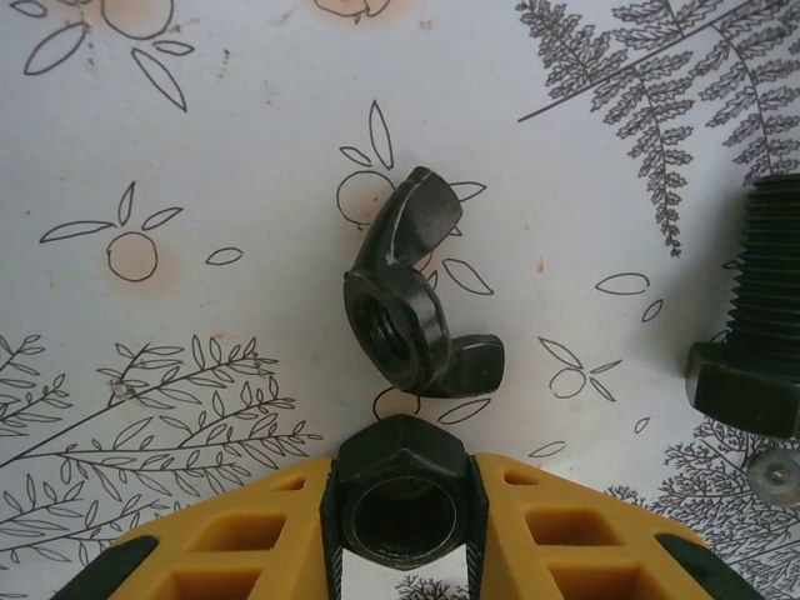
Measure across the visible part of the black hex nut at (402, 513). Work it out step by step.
Physical size ≈ 2.7 cm
Endpoints: (402, 415), (402, 569)
Size in pixels = 569 - 415 = 154 px
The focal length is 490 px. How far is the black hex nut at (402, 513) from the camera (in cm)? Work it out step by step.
Depth = focal length * physical size / size in pixels = 490 * 2.7 / 154 = 8.6 cm
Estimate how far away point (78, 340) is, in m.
0.083
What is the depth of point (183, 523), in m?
0.067
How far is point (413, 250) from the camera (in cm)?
7.3
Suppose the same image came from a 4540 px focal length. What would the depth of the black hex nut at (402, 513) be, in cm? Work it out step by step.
Depth = focal length * physical size / size in pixels = 4540 * 2.7 / 154 = 79.6 cm
